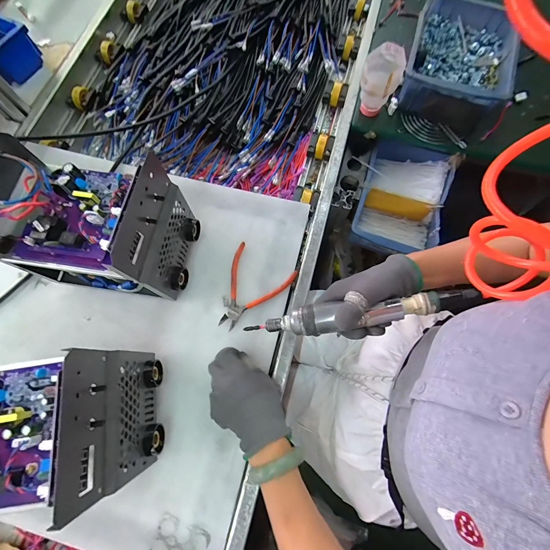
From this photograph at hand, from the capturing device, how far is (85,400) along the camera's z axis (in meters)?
0.29

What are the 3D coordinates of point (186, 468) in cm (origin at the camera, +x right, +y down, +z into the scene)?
(-12.6, 27.5, 41.0)

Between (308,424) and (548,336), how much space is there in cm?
39.6

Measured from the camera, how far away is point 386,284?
36.4 centimetres

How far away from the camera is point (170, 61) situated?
2.223 ft

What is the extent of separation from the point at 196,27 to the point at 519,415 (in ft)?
3.08

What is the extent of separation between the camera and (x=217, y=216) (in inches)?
20.84

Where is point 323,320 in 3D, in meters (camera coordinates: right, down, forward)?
(0.064, 0.061, 0.381)

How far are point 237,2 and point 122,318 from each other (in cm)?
82.9

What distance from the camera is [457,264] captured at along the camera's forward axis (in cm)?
37.9

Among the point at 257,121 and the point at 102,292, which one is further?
the point at 257,121

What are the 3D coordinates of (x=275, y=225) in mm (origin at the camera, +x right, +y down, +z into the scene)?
(1, -88, 514)

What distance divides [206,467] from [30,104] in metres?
0.78

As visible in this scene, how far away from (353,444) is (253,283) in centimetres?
28.8

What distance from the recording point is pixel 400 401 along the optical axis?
360mm

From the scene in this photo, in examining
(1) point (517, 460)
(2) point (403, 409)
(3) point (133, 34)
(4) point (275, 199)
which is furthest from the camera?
(3) point (133, 34)

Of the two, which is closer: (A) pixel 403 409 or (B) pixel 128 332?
(A) pixel 403 409

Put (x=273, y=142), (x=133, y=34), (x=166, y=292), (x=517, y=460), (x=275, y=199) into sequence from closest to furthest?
(x=517, y=460) → (x=166, y=292) → (x=275, y=199) → (x=273, y=142) → (x=133, y=34)

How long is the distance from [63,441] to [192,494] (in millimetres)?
221

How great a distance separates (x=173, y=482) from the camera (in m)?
0.41

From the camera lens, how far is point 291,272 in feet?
1.62

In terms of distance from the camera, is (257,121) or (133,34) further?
(133,34)

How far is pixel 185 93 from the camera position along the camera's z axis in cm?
65.2
